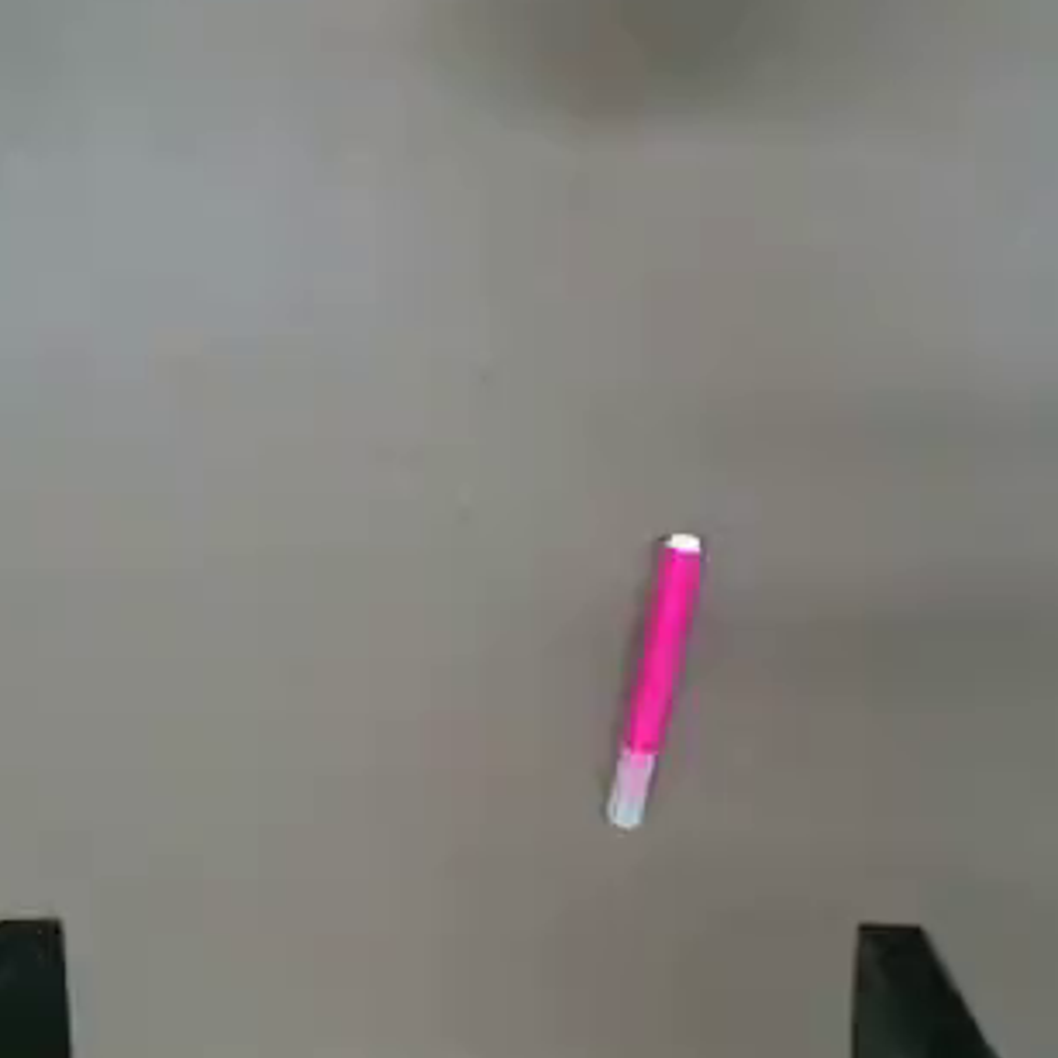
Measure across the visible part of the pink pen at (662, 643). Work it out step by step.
True size ≈ 13.4 cm
Edge pixels: (625, 830), (685, 536)
Apparent size = √((685 - 625)² + (830 - 536)²) = 300 px
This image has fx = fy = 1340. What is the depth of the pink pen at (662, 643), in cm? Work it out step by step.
Depth = focal length × true size / apparent size = 1340 × 13.4 / 300 = 59.9 cm
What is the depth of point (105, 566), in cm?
58.4
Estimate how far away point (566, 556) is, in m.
0.585
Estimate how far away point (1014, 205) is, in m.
0.566
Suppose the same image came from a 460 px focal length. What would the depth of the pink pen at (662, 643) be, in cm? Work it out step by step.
Depth = focal length × true size / apparent size = 460 × 13.4 / 300 = 20.5 cm
